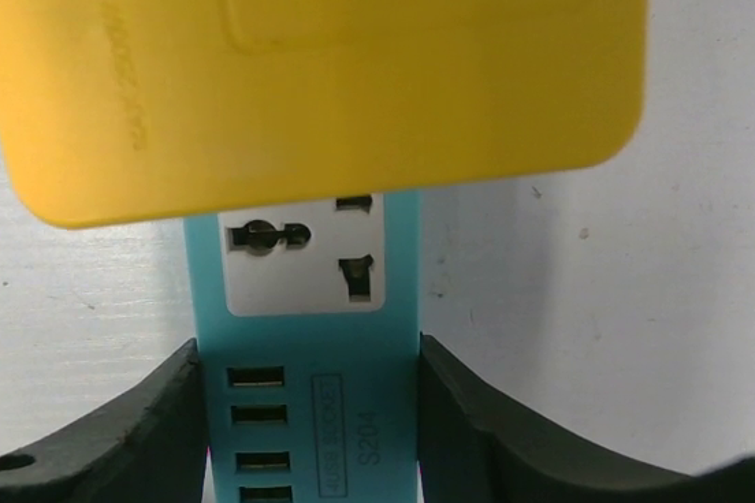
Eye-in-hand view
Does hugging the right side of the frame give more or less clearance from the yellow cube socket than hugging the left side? More
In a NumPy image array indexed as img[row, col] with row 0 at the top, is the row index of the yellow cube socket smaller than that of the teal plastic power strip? Yes
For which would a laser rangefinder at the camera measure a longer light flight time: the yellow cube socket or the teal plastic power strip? The teal plastic power strip
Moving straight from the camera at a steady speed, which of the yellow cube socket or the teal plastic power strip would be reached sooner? The yellow cube socket
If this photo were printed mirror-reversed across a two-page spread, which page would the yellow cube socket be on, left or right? Right
